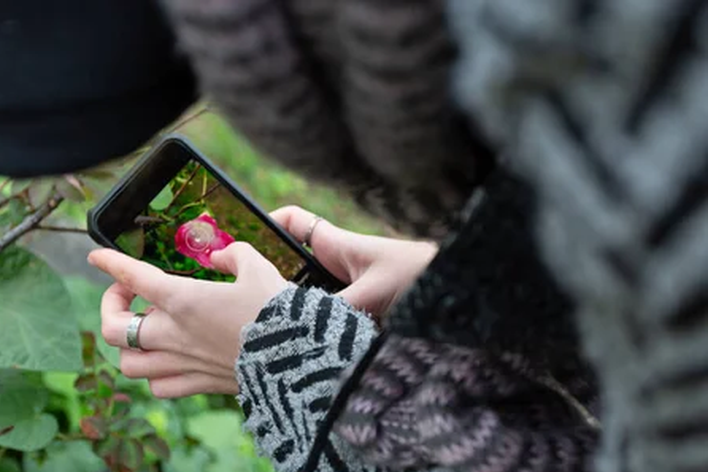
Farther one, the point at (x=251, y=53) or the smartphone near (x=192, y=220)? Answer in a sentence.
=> The smartphone near (x=192, y=220) is the farther one.
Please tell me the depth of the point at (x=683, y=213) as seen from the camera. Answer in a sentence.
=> It's 48.8 cm away.
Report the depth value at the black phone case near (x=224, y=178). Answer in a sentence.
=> It's about 88.4 cm away.
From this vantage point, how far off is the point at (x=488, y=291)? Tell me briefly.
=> About 60.8 cm.
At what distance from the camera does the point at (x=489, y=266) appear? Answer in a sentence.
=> I'd say 60.2 cm.
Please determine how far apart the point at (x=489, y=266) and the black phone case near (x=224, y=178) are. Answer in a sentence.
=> I get 30.4 cm.
